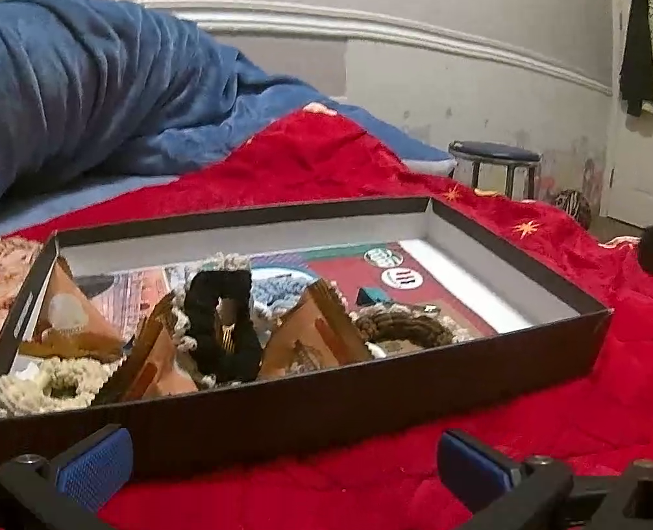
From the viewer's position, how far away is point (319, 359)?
0.22 metres

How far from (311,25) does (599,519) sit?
1.39 metres

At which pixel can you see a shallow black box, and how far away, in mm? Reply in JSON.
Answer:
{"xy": [296, 413], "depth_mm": 190}

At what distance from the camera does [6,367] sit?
0.20 metres

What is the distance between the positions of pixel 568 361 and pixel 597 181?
9.438 ft

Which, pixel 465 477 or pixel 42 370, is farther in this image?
pixel 42 370

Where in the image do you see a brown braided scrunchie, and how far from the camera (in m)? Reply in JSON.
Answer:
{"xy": [403, 329], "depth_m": 0.275}

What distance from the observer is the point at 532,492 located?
3.10 inches

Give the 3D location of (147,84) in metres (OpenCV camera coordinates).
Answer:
(-0.260, -0.275, 0.650)

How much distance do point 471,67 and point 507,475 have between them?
1844 mm

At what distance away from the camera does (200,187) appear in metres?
0.57

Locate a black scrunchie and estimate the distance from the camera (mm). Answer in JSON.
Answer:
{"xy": [224, 322], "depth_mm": 216}

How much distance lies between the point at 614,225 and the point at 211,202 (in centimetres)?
273.8

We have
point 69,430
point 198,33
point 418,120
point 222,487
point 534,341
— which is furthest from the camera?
point 418,120

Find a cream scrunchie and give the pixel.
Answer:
[56, 387]

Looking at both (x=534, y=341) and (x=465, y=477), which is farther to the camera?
(x=534, y=341)

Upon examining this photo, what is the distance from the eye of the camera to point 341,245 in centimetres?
39.4

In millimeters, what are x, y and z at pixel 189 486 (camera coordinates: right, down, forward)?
(-55, 90, 177)

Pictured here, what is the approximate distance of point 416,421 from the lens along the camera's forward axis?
0.22 meters

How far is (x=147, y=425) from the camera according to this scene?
168mm

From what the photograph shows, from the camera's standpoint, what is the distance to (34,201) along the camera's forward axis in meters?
0.58
